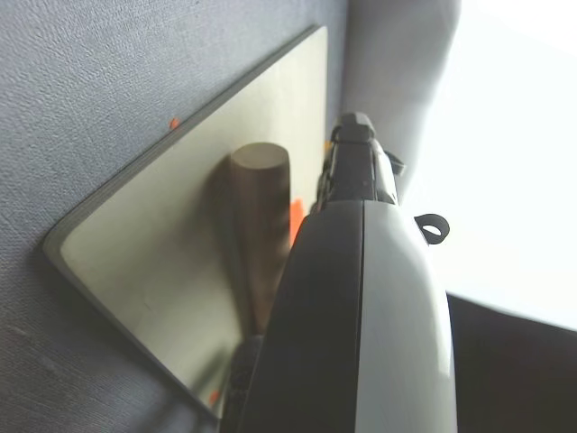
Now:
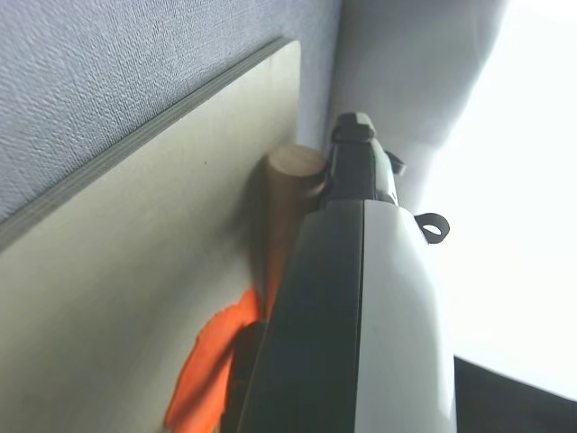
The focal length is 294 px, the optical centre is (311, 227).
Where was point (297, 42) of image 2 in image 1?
[324, 28]
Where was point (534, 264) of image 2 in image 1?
[521, 200]
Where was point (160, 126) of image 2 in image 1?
[271, 64]
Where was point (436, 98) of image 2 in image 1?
[423, 65]
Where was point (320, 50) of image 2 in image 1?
[336, 36]
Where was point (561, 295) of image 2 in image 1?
[549, 226]
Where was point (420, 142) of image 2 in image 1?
[415, 102]
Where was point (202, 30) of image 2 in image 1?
[283, 19]
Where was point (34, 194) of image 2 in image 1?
[234, 83]
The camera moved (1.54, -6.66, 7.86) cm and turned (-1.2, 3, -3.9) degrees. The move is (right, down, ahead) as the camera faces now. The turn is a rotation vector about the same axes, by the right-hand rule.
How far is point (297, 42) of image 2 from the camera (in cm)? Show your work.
Match in image 1: (324, 28)
Lens distortion: small
Corrected for the turn = (324, 28) rotated by (1.2, -3, 3.9) degrees = (323, 20)
Disparity in x = 323 - 297 = 26 px
Pixels from centre = 323 - 311 = 12 px
Depth = (focal length · move right - pixels from centre · move ahead) / disparity = (294 · 1.54 - 12 · 7.86) / 26 = (452.76 - 94.32) / 26 = 358.44 / 26 = 13.8 cm
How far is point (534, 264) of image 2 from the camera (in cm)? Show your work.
Match in image 1: (521, 200)
Lens distortion: small
Corrected for the turn = (521, 200) rotated by (1.2, -3, 3.9) degrees = (500, 208)
Disparity in y = 208 - 264 = -56 px
Pixels from centre = 208 - 227 = -19 px
Depth = (focal length · move down - pixels from centre · move ahead) / disparity = (294 · (-6.66) - (-19) · 7.86) / (-56) = (-1958.04 - (-149.34)) / (-56) = -1808.7 / (-56) = 32.3 cm
